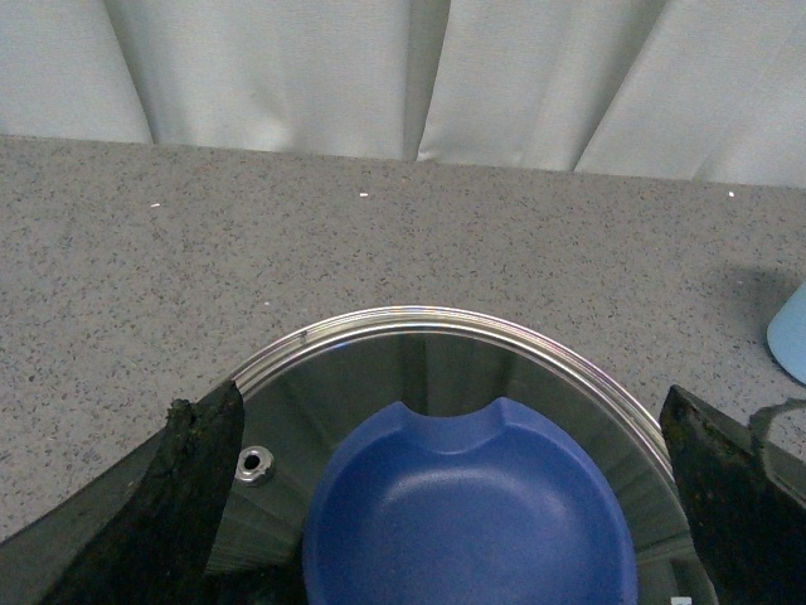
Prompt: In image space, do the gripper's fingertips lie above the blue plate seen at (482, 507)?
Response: yes

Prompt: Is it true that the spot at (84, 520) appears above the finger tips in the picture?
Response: no

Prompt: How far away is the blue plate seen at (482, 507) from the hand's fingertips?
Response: 2.1 centimeters

